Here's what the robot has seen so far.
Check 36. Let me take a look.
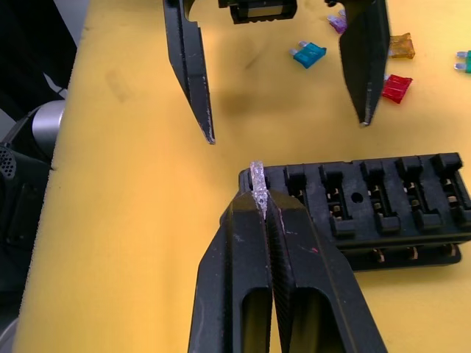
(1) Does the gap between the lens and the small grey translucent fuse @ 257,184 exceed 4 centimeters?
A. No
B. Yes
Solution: B.
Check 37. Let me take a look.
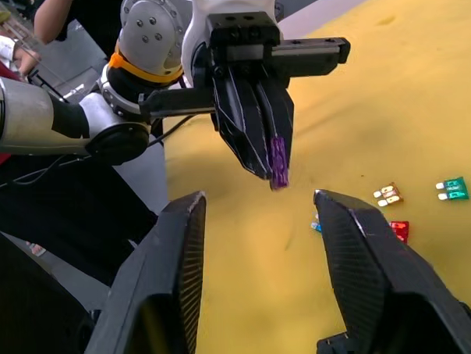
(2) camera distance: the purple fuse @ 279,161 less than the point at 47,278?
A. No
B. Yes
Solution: B.
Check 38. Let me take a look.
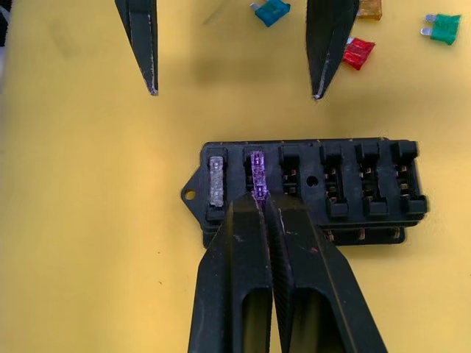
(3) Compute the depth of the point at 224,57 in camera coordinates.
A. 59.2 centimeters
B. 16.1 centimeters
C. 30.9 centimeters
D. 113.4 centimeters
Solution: B.
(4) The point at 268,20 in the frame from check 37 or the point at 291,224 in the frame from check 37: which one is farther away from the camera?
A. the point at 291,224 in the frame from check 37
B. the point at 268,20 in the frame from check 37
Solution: A.
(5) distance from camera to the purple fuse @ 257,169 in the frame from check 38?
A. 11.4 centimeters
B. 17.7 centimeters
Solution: A.
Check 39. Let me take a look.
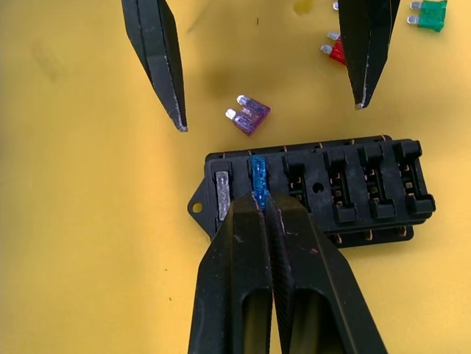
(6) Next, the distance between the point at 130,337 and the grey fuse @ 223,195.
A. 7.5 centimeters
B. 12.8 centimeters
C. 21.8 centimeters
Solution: A.
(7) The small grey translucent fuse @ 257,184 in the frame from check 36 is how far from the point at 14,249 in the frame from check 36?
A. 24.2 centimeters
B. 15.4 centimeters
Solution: A.
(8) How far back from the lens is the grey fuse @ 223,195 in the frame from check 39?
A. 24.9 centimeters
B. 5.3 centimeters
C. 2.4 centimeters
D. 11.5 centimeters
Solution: D.
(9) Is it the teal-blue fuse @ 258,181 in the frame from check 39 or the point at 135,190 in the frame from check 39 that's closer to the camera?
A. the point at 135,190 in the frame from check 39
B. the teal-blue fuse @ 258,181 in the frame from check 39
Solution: B.
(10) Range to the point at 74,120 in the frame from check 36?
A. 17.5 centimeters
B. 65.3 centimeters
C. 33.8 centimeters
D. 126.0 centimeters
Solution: A.
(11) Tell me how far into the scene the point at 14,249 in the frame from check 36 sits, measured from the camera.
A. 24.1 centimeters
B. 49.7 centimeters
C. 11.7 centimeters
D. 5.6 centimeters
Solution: A.
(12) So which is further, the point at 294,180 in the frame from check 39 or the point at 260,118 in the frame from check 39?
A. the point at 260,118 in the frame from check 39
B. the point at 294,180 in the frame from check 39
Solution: A.
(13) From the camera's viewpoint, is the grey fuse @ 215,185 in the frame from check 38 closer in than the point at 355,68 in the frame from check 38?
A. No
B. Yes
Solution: B.
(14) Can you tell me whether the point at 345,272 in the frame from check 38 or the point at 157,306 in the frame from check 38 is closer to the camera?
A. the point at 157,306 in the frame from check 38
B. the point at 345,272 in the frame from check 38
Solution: B.
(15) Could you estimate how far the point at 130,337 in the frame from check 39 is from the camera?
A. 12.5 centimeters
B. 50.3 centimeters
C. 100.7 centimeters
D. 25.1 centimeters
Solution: A.
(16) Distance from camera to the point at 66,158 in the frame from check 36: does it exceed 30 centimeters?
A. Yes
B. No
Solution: B.
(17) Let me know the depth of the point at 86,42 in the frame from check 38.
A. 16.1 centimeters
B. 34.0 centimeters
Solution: A.
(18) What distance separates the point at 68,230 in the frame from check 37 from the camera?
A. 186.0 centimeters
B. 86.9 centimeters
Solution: B.
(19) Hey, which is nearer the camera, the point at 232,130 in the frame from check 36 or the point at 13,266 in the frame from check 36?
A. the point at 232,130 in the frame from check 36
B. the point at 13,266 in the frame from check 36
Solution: A.
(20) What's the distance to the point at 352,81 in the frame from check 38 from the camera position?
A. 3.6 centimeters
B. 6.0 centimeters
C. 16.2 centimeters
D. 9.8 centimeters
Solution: C.
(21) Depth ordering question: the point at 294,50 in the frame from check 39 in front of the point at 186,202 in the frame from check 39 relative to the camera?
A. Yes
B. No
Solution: B.
